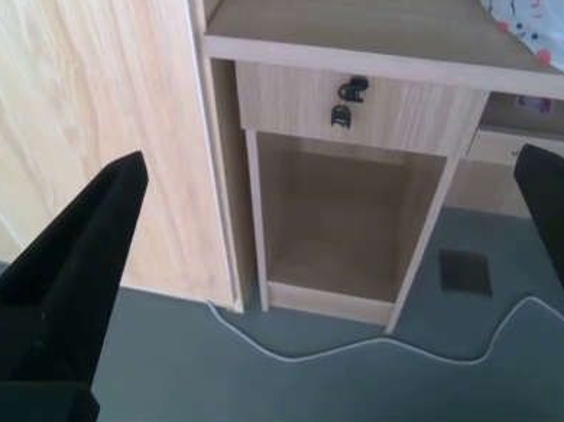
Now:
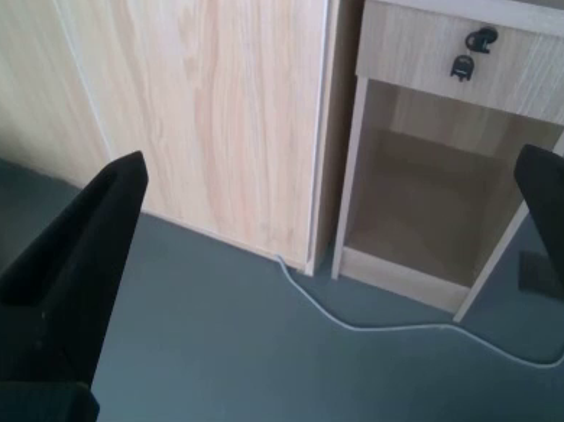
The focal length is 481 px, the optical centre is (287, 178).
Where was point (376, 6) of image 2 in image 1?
[247, 66]
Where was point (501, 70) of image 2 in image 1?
[378, 114]
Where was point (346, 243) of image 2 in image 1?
[269, 278]
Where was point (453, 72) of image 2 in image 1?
[333, 121]
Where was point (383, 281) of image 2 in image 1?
[313, 306]
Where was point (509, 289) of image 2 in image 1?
[433, 293]
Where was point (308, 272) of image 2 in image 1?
[238, 309]
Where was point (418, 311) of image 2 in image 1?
[351, 330]
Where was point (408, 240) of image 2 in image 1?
[330, 264]
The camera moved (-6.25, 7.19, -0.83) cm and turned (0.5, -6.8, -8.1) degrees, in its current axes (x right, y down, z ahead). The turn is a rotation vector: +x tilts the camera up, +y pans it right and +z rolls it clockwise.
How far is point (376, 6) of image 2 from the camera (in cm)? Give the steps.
Same point in image 1: (247, 66)
Lens distortion: small
Corrected for the turn = (247, 66) rotated by (-0.5, 6.8, 8.1) degrees = (320, 70)
Parallax in y = 70 - 6 = 64 px
Pixels from centre = 70 - 178 = -108 px
Depth = (focal length * move down - pixels from centre * move ahead) / parallax = (481 * 7.19 - (-108) * (-0.83)) / 64 = (3458.39 - 89.64) / 64 = 3368.75 / 64 = 52.6 cm
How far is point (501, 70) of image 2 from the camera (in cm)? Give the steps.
Same point in image 1: (378, 114)
Lens distortion: small
Corrected for the turn = (378, 114) rotated by (-0.5, 6.8, 8.1) degrees = (447, 134)
Parallax in y = 134 - 70 = 64 px
Pixels from centre = 134 - 178 = -44 px
Depth = (focal length * move down - pixels from centre * move ahead) / parallax = (481 * 7.19 - (-44) * (-0.83)) / 64 = (3458.39 - 36.52) / 64 = 3421.87 / 64 = 53.5 cm
